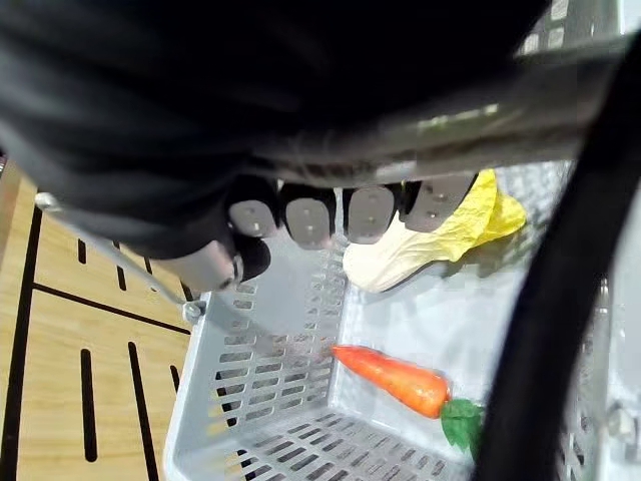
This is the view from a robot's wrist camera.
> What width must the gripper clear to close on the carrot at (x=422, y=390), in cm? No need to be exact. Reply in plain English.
Approximately 3 cm.
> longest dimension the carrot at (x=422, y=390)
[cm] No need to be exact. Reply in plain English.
Around 11 cm long.
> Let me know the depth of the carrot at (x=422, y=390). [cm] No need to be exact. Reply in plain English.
About 28 cm from the camera.
